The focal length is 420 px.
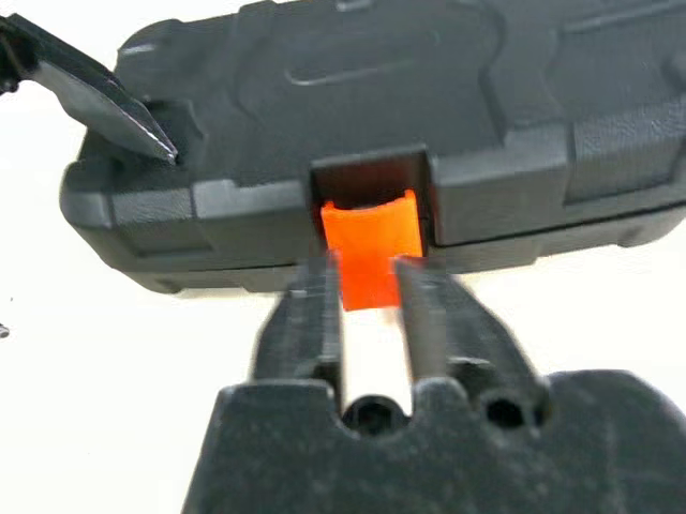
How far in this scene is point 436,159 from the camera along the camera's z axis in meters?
0.115

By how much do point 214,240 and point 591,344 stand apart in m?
0.126

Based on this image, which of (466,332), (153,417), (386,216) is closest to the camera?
(466,332)

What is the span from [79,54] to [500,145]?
0.140 meters

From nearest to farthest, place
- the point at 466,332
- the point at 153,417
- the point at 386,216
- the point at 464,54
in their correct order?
1. the point at 466,332
2. the point at 386,216
3. the point at 464,54
4. the point at 153,417

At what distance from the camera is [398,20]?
0.157 m

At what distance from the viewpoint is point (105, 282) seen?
0.213 metres

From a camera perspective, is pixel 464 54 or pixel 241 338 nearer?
pixel 464 54

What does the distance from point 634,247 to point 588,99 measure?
0.062 meters

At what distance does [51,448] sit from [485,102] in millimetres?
206

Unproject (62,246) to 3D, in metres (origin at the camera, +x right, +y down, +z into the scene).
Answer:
(-0.154, -0.005, 0.234)

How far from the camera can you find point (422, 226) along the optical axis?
0.441 ft

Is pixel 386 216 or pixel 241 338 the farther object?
pixel 241 338

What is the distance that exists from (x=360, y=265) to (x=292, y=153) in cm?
4.2

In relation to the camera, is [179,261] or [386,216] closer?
[386,216]

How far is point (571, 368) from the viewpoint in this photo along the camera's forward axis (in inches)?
5.26

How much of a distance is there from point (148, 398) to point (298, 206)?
110 mm

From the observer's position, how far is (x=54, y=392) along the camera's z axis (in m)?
0.183

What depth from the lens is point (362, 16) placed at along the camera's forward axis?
6.48 inches

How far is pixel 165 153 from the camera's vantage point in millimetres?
143

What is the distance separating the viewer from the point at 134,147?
0.484 ft

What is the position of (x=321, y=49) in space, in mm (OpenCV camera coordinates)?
(-6, -78, 158)

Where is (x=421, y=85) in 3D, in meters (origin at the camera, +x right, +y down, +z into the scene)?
(0.026, -0.054, 0.132)
